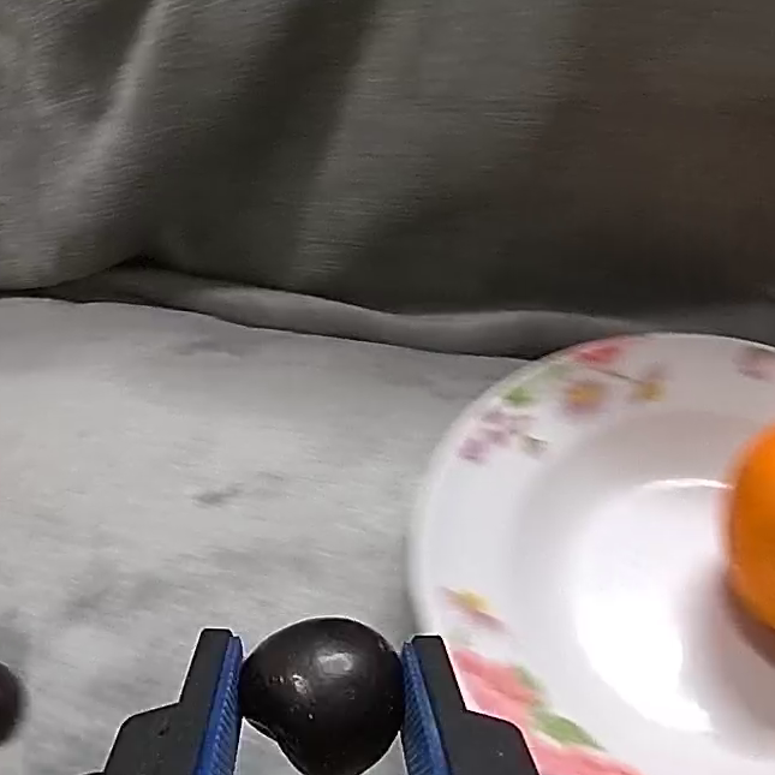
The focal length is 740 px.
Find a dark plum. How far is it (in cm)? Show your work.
Position in the image: (322, 696)
Endpoints: (271, 635), (388, 751)
Size in the image = √((388 − 271)² + (751 − 635)²) = 165 px
True size ≈ 2.7 cm
Distance = focal length × true size / size in the image = 740 × 2.7 / 165 = 12.1 cm
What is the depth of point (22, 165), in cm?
32.8
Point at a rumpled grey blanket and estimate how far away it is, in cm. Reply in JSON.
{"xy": [486, 70], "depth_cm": 21.3}
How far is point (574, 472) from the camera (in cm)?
21.8
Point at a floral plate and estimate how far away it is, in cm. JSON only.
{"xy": [500, 478], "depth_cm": 21.1}
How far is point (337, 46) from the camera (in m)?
0.237
